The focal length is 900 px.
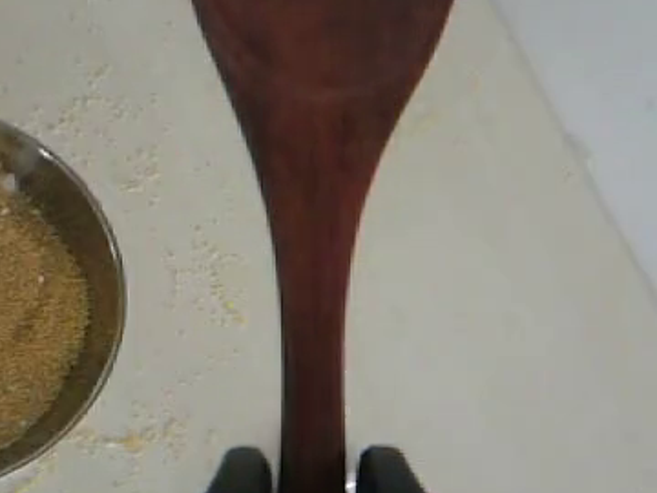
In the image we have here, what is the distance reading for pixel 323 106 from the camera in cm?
11.1

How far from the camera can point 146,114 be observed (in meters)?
0.436

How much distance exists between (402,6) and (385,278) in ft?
1.266

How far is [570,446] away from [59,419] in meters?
0.327

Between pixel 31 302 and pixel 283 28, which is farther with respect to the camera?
pixel 31 302

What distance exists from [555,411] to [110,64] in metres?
0.327

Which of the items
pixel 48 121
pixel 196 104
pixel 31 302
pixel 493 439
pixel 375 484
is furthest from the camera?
pixel 493 439

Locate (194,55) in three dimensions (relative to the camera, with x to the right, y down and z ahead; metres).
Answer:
(-0.067, -0.096, 0.455)

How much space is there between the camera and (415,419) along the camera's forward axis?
0.492 m

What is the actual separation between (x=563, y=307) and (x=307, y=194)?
0.480 metres

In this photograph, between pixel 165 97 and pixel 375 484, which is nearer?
pixel 375 484

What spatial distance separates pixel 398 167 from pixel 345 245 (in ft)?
1.341

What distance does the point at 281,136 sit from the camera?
0.364 ft

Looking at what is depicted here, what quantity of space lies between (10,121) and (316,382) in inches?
13.23

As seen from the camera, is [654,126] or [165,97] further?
[654,126]

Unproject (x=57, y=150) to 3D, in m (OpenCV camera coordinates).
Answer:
(-0.124, -0.044, 0.411)

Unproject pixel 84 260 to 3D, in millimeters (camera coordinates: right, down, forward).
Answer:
(-100, 6, 367)

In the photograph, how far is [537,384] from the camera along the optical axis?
543 mm

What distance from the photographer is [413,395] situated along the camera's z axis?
19.44 inches

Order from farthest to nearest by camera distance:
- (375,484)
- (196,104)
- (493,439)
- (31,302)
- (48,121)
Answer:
(493,439) > (196,104) > (48,121) > (31,302) > (375,484)

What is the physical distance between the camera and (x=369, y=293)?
1.607ft

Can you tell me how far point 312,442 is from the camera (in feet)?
0.341

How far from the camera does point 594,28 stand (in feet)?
1.762
